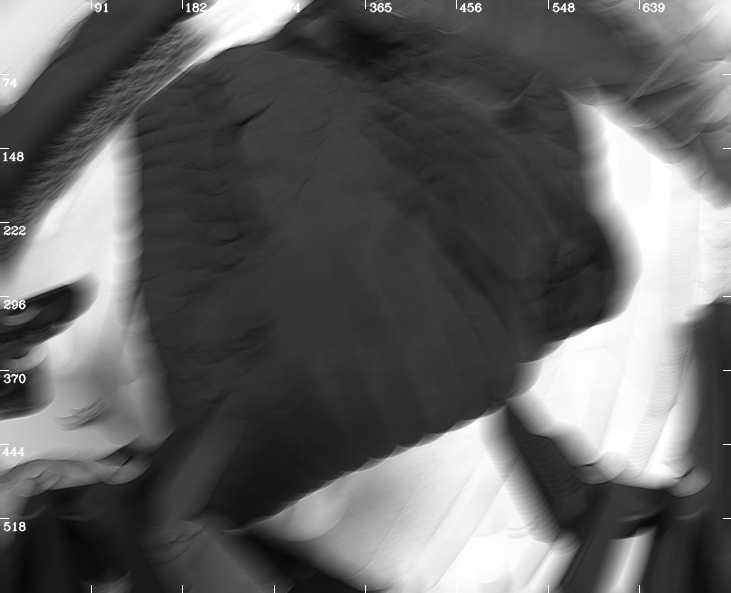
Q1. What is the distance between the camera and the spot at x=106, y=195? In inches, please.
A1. Around 13.9 inches.

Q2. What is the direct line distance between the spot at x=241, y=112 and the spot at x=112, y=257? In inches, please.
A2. Around 9.9 inches.

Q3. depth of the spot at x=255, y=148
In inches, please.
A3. Around 8.5 inches.

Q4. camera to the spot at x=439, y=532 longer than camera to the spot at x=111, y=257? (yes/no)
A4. No.

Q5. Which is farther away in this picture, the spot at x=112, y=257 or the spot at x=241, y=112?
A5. The spot at x=112, y=257.

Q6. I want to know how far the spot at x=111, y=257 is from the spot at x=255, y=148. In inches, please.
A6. Around 10.5 inches.

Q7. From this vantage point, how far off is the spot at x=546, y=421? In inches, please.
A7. Around 12.1 inches.

